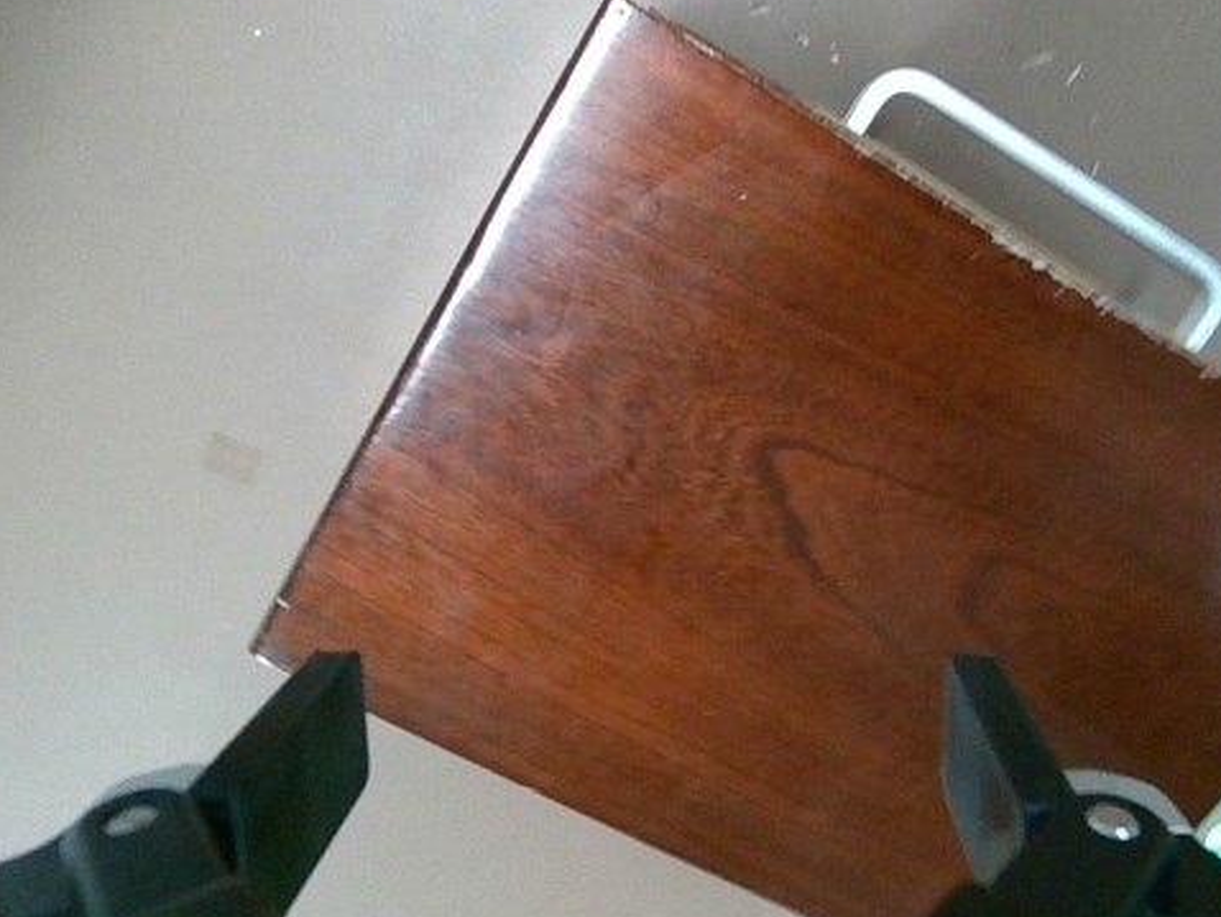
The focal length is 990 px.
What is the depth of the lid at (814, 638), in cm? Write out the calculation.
Physical size: about 25.2 cm
Edge pixels: (689, 862), (1026, 260)
Apparent size = sqrt((1026 - 689)^2 + (862 - 260)^2) = 690 px
Distance = focal length * physical size / apparent size = 990 * 25.2 / 690 = 36.2 cm
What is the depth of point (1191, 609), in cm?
35.0
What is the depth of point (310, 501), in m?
0.553
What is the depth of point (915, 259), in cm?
31.5
